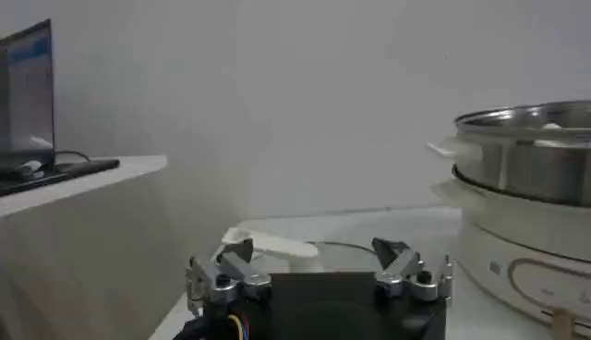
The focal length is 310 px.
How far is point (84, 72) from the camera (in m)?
0.761
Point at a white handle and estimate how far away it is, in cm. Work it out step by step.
Pixel: (452, 149)
Endpoints: (427, 143), (481, 152)
Span in pixels = √((481 − 427)² + (152 − 143)²) = 55 px
Physical span ≈ 6.9 cm
Distance from the camera = focal length × physical span / span in pixels = 310 × 6.9 / 55 = 38.9 cm
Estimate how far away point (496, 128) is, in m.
0.322
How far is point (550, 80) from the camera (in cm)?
61.9
